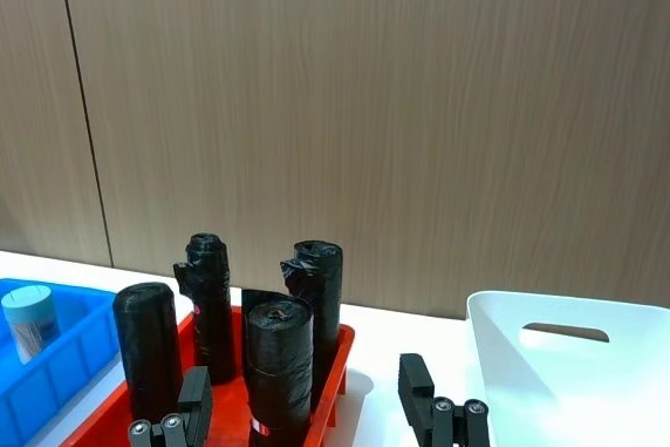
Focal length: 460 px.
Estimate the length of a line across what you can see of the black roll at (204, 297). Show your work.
Physical size ≈ 16.2 cm
Endpoints: (196, 233), (216, 382)
Size in the image = √((216 - 196)² + (382 - 233)²) = 150 px
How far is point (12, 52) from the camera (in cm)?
68.2
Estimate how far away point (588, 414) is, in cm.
44.5
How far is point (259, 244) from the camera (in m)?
0.67
